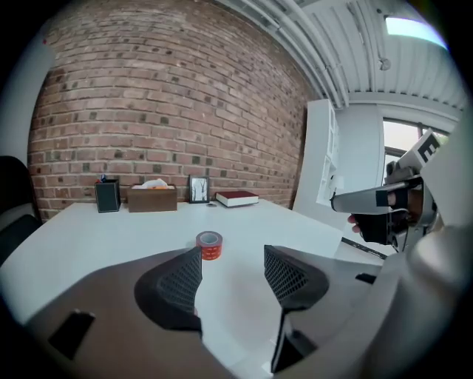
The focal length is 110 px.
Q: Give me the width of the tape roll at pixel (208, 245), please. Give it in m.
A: roughly 0.05 metres
